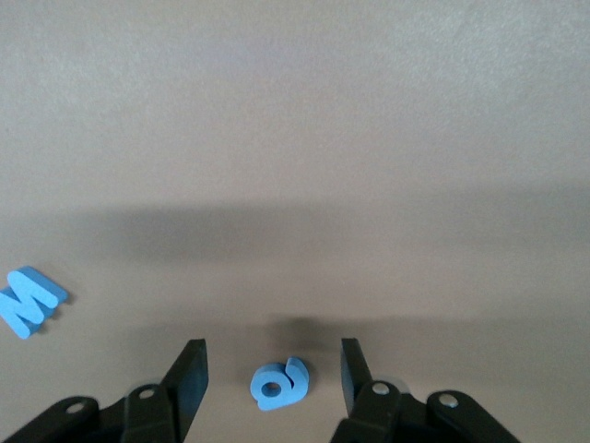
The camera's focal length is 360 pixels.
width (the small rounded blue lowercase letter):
0.024 m
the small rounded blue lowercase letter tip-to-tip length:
0.035 m
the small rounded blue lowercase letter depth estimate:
0.197 m
